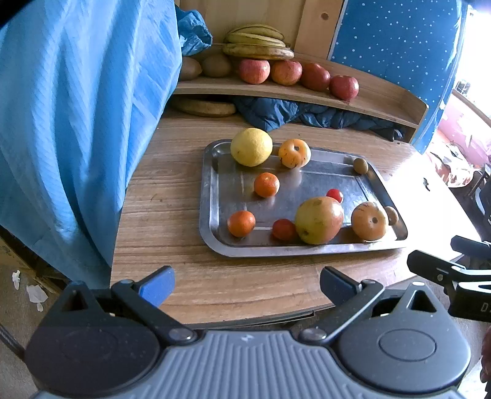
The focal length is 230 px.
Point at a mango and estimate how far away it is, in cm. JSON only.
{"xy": [319, 219], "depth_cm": 22.4}
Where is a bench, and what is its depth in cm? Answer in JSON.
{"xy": [172, 190], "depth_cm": 27.1}
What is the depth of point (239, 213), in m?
0.240
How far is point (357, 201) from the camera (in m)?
0.316
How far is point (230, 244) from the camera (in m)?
0.236
